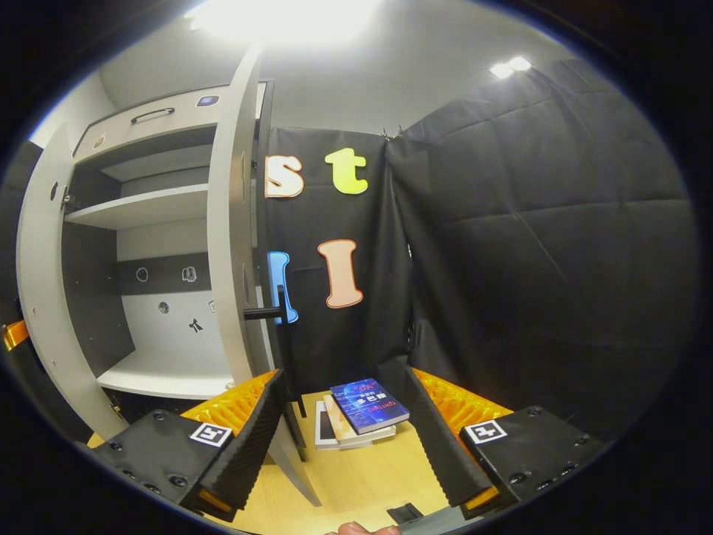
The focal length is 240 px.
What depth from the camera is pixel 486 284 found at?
0.67 m

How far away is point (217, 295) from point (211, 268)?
0.02 meters

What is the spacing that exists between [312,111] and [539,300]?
52.37 inches

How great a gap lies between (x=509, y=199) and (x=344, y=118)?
38.64 inches

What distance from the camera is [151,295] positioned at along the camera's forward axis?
465mm

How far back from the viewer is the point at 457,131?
67.0 cm

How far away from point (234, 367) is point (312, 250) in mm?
823

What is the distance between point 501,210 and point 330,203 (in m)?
0.68

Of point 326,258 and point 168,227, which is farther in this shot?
point 326,258

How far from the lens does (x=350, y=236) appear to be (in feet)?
3.32

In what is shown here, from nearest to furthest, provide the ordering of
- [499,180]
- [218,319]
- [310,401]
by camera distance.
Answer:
[218,319]
[499,180]
[310,401]

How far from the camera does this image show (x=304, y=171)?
94.1 centimetres

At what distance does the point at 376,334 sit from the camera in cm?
102.6

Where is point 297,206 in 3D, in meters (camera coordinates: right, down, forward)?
(-0.237, -0.283, 0.918)

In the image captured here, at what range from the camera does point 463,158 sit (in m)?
0.68

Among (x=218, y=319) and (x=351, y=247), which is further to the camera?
(x=351, y=247)

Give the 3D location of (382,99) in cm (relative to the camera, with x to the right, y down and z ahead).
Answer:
(18.0, -118.3, 112.8)

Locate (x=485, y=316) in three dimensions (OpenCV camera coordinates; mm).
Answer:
(419, 177, 679)

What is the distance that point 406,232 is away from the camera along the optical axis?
1.03m

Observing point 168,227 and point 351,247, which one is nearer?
point 168,227

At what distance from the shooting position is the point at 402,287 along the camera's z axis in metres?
1.03

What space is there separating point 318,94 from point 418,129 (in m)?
0.63

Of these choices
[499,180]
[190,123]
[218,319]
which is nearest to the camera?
[218,319]
